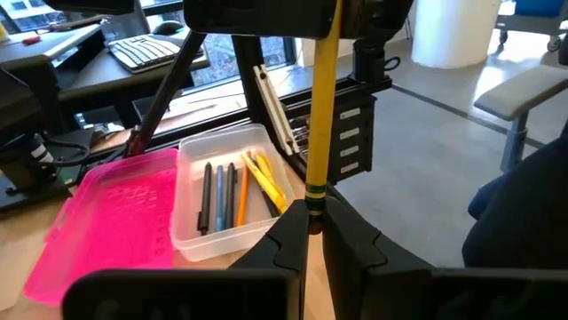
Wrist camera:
Input: How far apart are the spot at pixel (119, 142) and the supply box at (225, 200) in real space, point to point?
A: 19.0 centimetres
B: 28.4 centimetres
Output: B
Input: How far away does the yellow pencil at (320, 106) sit from the point where this was shot?
A: 9.4 centimetres
B: 2.3 centimetres
C: 5.9 centimetres
D: 3.7 centimetres
Output: A
Input: In this picture, how far from the camera is the supply box at (225, 200)?
A: 70.2 centimetres
B: 35.7 centimetres
Output: B
